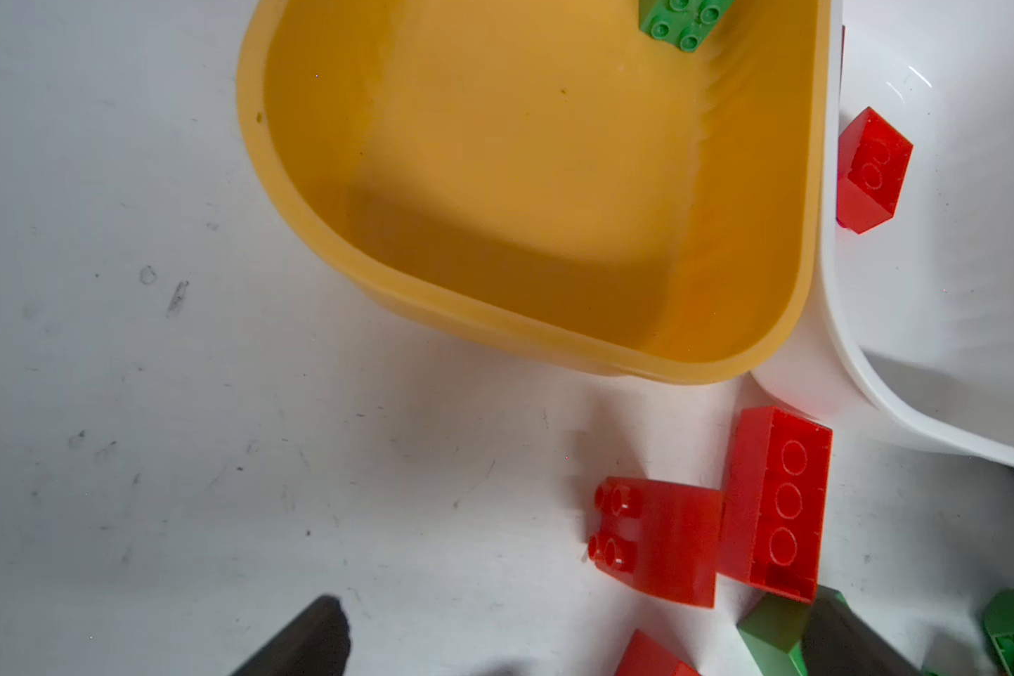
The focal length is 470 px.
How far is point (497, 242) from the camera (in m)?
0.185
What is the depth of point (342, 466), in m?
0.156
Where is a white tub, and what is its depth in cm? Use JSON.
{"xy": [956, 343], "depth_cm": 25.5}
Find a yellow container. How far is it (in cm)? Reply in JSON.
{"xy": [558, 185], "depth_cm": 19.8}
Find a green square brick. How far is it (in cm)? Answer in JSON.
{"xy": [774, 624], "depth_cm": 18.0}
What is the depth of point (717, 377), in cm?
13.2
